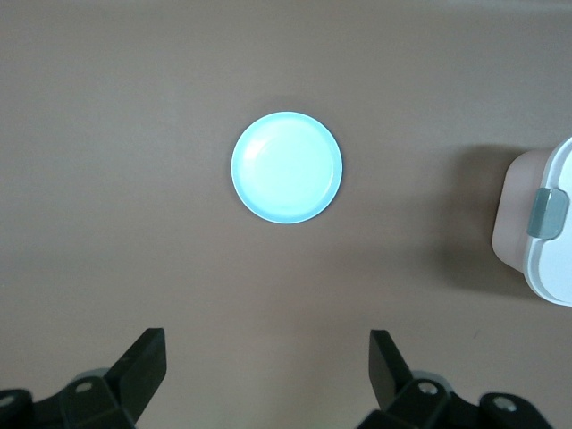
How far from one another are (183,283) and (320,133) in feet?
1.179

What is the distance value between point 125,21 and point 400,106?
0.477 meters

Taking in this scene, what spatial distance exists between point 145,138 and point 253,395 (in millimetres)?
512

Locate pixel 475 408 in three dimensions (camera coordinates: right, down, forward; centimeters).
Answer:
(5.5, 5.6, 10.1)

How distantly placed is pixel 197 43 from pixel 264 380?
2.001 feet

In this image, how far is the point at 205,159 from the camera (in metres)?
0.595

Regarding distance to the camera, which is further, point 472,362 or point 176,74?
point 472,362

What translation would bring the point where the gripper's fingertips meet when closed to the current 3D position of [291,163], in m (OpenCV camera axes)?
(0.015, -0.155, 0.421)

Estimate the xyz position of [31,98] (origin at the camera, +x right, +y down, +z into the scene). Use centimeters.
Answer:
(-44.0, -20.4, 58.7)

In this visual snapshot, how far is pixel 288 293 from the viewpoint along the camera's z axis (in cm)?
62.6

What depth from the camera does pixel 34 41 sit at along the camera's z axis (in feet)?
1.882

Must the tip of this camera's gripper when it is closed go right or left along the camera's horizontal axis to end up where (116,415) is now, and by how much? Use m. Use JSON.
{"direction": "left", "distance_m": 0.033}

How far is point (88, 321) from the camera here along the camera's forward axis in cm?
64.3

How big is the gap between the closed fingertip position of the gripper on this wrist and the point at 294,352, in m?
0.514

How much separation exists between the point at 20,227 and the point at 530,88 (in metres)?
0.915

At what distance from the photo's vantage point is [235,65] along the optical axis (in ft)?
1.877

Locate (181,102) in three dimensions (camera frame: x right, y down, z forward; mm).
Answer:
(-181, -196, 582)

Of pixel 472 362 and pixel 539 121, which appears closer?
pixel 539 121

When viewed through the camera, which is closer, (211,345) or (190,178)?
(190,178)

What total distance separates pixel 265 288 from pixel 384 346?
0.506 metres

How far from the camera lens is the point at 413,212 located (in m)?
0.600

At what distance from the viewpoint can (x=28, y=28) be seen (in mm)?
571

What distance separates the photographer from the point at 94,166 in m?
0.601

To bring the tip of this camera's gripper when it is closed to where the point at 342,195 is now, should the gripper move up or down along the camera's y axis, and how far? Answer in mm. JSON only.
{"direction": "up", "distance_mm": 102}

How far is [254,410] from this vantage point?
661 mm
